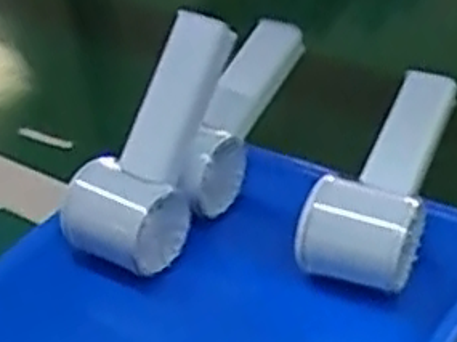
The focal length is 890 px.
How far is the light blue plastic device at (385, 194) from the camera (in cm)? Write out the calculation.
Edge pixels: (412, 70), (357, 285)
Actual size ≈ 12.9 cm
Size in pixels = √((412 - 357)² + (285 - 70)²) = 222 px
Depth = focal length · actual size / size in pixels = 890 · 12.9 / 222 = 51.7 cm
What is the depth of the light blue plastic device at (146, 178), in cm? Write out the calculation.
Edge pixels: (196, 12), (112, 264)
Actual size ≈ 15.5 cm
Size in pixels = √((196 - 112)² + (264 - 12)²) = 266 px
Depth = focal length · actual size / size in pixels = 890 · 15.5 / 266 = 51.9 cm
